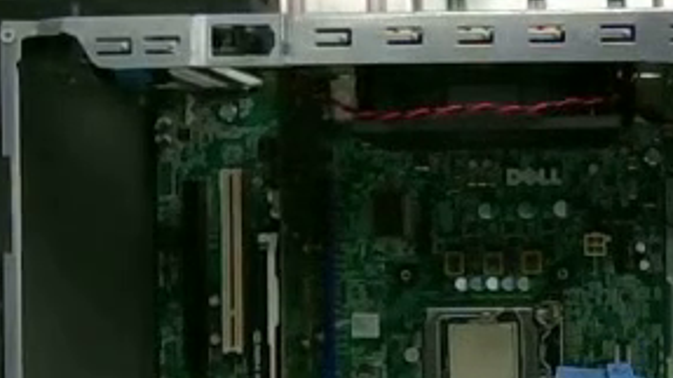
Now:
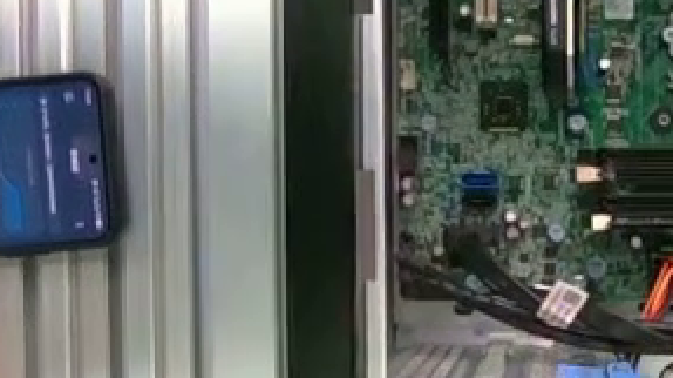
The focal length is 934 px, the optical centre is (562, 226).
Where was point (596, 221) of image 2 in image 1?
out of view
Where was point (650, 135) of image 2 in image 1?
out of view
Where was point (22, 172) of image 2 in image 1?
out of view
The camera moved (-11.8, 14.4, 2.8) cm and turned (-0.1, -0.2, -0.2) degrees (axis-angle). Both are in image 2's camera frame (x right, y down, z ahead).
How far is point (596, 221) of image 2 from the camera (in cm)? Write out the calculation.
Match in image 1: out of view, so can't triangulate
Estimated depth ≈ 39.4 cm
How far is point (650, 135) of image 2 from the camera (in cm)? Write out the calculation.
Match in image 1: out of view, so can't triangulate
Estimated depth ≈ 41.6 cm
